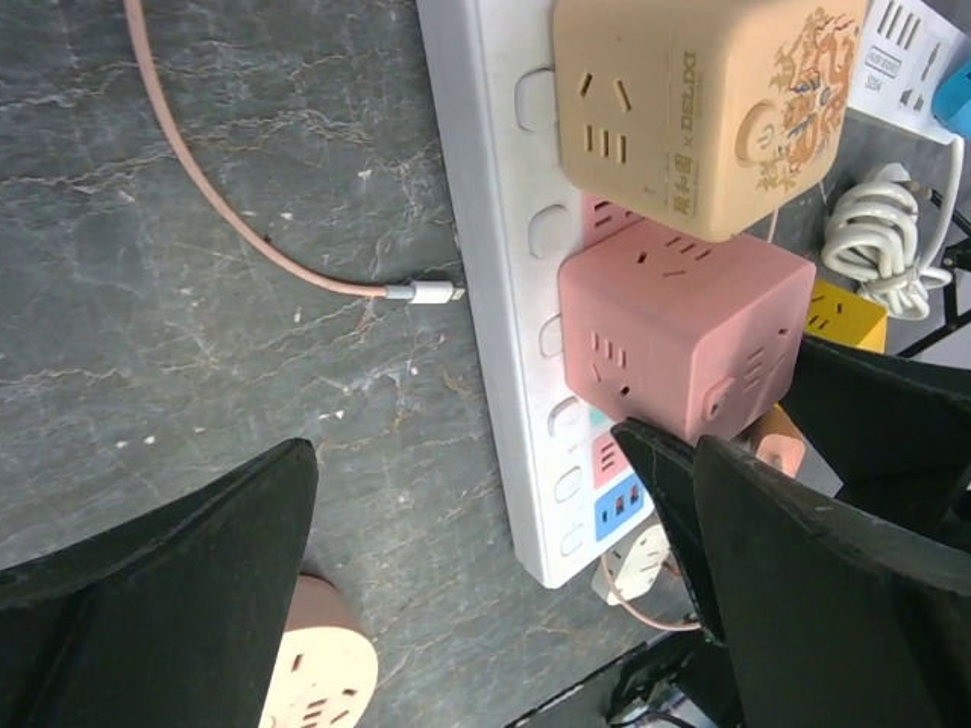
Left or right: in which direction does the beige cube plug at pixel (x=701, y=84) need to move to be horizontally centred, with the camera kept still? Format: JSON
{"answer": "left"}
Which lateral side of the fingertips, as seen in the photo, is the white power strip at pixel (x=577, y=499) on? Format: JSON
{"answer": "right"}
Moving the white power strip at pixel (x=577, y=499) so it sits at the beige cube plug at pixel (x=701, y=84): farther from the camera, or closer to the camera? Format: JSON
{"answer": "closer"}
